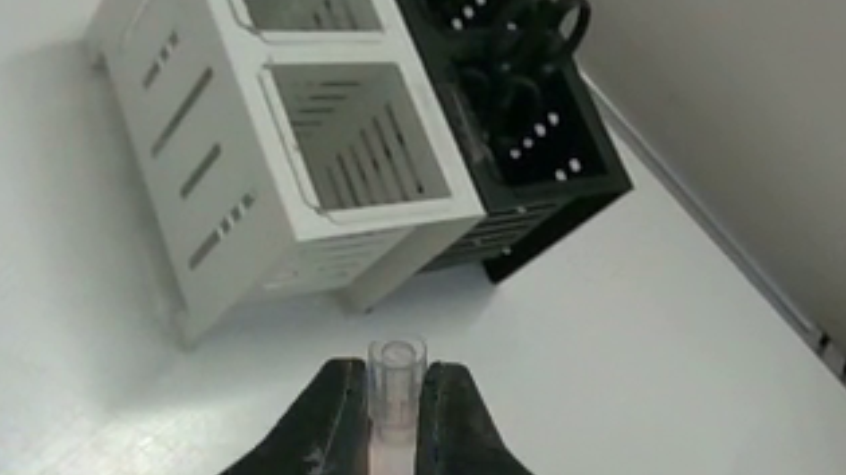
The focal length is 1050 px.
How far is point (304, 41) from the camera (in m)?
0.479
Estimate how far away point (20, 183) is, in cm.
51.4
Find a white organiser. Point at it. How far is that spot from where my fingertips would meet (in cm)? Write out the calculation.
Where the fingertips would meet: pixel (393, 384), depth ≈ 14.9 cm
White organiser: pixel (256, 162), depth ≈ 44.7 cm
Forward = object depth - fingertip depth = 44.7 - 14.9 = 29.8 cm
Right of the fingertips ≈ -7.0 cm
Down from the fingertips ≈ -6.2 cm
Distance = √(forward² + right² + down²) = √(29.8² + (-7.0)² + (-6.2)²) = 31.2 cm
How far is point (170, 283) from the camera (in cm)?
53.6
